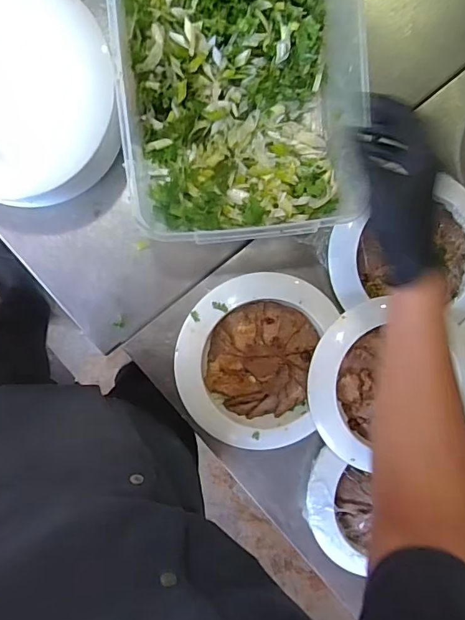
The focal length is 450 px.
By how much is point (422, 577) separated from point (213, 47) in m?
0.580

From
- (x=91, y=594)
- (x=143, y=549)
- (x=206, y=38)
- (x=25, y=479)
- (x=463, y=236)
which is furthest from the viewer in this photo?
(x=463, y=236)

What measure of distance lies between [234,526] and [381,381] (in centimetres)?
121.6

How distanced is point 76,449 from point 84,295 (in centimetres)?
26.0

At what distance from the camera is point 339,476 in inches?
25.34

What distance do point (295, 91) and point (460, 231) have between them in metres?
0.298

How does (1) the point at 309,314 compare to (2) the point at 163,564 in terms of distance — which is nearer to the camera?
(2) the point at 163,564

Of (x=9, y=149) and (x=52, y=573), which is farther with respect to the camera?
(x=9, y=149)

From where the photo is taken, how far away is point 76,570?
0.299m

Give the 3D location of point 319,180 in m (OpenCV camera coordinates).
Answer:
(0.119, -0.177, 0.604)

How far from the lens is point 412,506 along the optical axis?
406mm

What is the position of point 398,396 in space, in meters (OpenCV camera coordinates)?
(0.157, 0.081, 0.429)

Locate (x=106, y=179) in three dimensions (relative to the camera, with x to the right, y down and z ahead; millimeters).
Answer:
(-170, -177, 607)

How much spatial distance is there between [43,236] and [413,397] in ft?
1.637

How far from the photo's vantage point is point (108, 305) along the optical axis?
0.636 meters

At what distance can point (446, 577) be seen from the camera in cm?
33.4

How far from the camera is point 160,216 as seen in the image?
1.852 feet

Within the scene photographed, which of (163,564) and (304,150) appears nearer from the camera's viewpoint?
(163,564)

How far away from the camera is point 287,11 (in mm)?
551

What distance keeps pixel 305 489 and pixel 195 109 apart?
0.559 meters

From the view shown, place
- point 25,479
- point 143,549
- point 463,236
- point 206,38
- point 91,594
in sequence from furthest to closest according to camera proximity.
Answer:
point 463,236, point 206,38, point 25,479, point 143,549, point 91,594

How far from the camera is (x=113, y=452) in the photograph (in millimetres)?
446

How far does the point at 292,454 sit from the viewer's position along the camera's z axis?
0.683 meters
